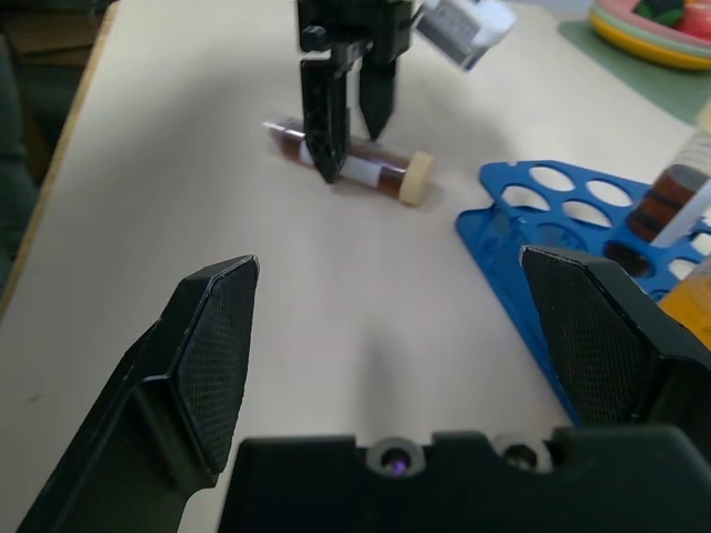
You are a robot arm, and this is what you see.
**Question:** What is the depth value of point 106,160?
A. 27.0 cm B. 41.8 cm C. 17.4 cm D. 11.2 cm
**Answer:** A

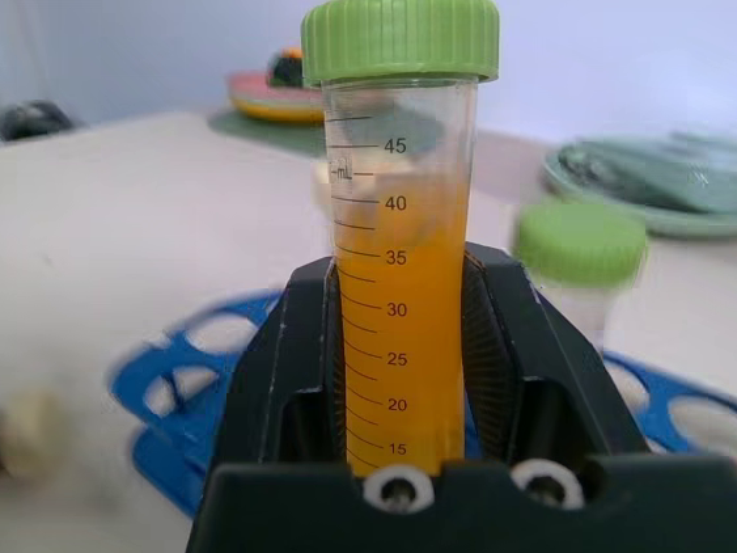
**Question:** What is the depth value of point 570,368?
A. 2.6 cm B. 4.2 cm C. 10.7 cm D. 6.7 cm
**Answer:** D

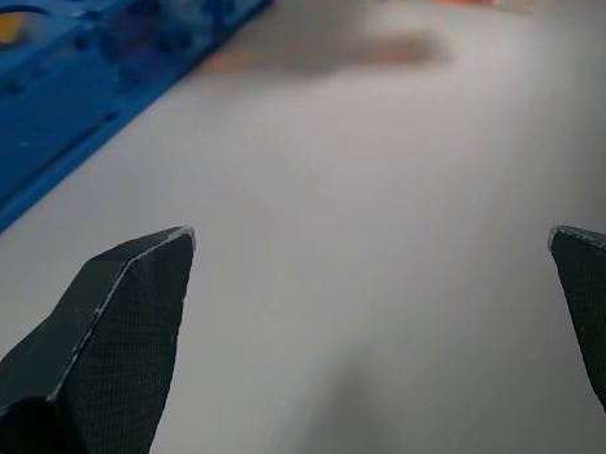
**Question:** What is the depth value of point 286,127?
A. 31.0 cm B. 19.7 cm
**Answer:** B

